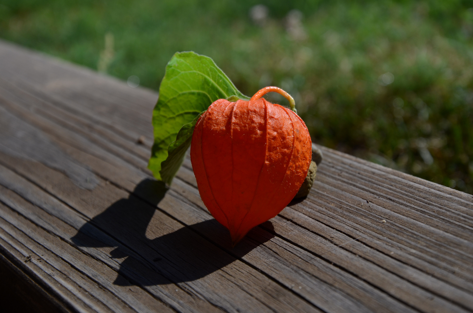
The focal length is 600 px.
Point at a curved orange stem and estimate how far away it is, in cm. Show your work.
Position in the image: (277, 91)
Opposite edges: (257, 91), (295, 102)
Span in pixels = sqrt((295 - 257)**2 + (102 - 91)**2) = 40 px
True span ~ 1.6 cm
Depth = focal length * true span / span in pixels = 600 * 1.6 / 40 = 24.0 cm
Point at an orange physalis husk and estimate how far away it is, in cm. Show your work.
Position in the image: (248, 160)
Opposite edges: (232, 243), (267, 87)
Span in pixels = sqrt((267 - 232)**2 + (243 - 87)**2) = 160 px
True span ~ 6.2 cm
Depth = focal length * true span / span in pixels = 600 * 6.2 / 160 = 23.2 cm
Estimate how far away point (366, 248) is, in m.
0.24
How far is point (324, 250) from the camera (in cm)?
23.9
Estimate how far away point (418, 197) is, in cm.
26.4
